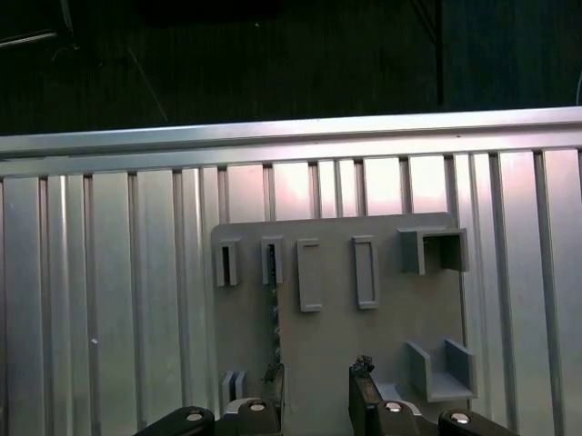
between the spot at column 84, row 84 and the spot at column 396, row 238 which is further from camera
the spot at column 84, row 84

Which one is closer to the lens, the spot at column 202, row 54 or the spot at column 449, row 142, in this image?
It looks like the spot at column 449, row 142 is nearer.

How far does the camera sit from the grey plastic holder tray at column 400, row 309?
Somewhere near 30.3 cm.

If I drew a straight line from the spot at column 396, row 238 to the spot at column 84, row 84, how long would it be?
About 116.2 cm apart.

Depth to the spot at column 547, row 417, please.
30.6 cm.

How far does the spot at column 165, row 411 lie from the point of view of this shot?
The camera is 30.6 cm from the spot at column 165, row 411.

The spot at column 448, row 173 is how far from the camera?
Approximately 31.6 cm.

